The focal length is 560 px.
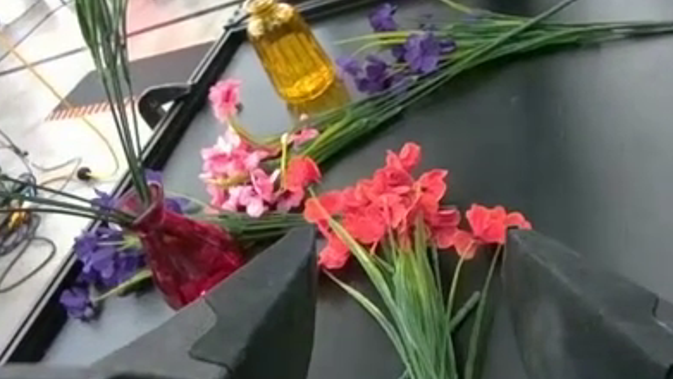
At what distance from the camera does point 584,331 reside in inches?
2.94

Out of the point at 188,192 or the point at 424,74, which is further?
the point at 188,192

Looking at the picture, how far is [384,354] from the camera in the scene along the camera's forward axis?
0.340 m

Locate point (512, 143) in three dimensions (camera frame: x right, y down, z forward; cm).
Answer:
(13.0, -3.4, 40.6)

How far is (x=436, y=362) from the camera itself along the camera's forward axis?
0.997 ft

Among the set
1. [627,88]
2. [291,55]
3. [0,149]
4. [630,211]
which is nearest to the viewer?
[630,211]

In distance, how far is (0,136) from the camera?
340.1cm

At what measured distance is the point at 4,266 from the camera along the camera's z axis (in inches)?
95.91

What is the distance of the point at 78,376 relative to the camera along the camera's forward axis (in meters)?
0.037

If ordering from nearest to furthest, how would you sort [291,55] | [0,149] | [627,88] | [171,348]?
[171,348] → [627,88] → [291,55] → [0,149]

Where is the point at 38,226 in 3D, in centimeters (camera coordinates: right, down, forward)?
(-132.0, 16.1, 254.2)

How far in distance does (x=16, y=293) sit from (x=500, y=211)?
235.8 centimetres

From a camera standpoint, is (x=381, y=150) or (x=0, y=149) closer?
(x=381, y=150)

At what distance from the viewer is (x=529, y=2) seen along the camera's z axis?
51.8 cm

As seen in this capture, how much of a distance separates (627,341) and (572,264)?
0.023 metres

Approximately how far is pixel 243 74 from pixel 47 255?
199.2 centimetres

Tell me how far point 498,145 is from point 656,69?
0.126m

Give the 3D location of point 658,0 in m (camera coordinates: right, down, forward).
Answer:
(0.266, -0.156, 0.437)

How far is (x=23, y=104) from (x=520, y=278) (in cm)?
434.5

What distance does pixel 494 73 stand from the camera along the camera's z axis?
47.0 cm

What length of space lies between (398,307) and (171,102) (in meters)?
0.466

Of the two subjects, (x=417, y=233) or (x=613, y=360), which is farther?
(x=417, y=233)

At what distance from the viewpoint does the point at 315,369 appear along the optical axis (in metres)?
0.354
